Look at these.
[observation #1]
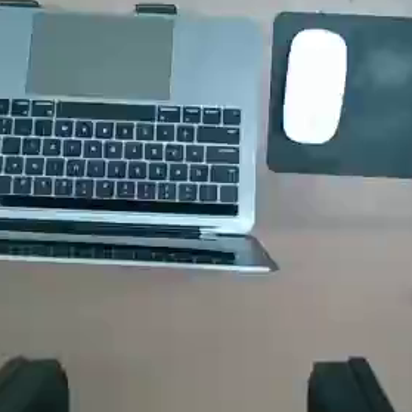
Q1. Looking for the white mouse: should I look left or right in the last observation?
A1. Right

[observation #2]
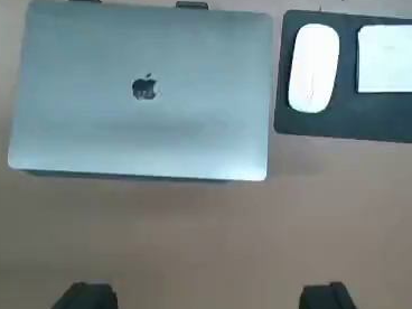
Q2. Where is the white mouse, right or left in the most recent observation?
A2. Right

